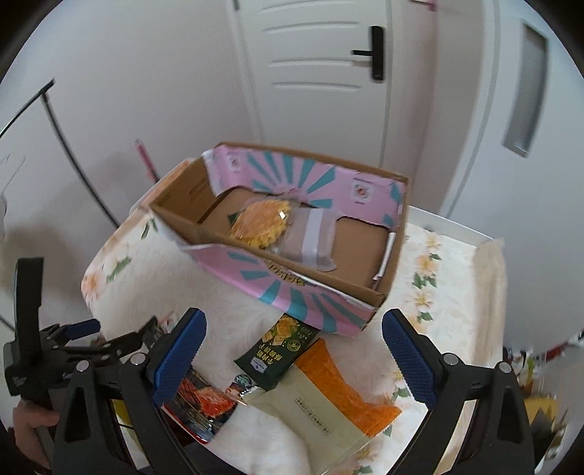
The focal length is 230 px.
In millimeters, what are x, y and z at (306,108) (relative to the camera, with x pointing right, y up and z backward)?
(75, 742, -1014)

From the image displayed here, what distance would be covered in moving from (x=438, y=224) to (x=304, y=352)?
10.27 inches

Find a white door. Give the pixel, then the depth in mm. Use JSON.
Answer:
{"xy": [321, 73], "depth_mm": 818}

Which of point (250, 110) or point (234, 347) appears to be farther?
point (250, 110)

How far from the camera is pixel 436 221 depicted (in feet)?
0.930

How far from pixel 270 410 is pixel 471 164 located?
1.236 feet

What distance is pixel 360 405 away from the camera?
0.500 feet

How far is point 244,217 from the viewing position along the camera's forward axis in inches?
12.25

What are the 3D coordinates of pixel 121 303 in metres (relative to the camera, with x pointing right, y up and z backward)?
(-0.286, -0.089, -0.287)

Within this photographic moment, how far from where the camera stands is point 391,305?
0.250 metres

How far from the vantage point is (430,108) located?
676mm

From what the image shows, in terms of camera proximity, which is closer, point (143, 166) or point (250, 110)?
point (143, 166)

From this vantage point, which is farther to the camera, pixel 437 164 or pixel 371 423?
pixel 437 164

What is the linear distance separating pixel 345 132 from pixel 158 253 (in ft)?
3.443

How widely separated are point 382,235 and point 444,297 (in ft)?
0.418

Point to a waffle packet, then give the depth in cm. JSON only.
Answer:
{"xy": [263, 223], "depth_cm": 29.0}

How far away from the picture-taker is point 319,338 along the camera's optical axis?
0.222 meters

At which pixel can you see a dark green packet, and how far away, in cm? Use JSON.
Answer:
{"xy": [279, 351], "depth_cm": 21.5}

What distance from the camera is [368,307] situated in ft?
0.540

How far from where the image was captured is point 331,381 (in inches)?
6.69
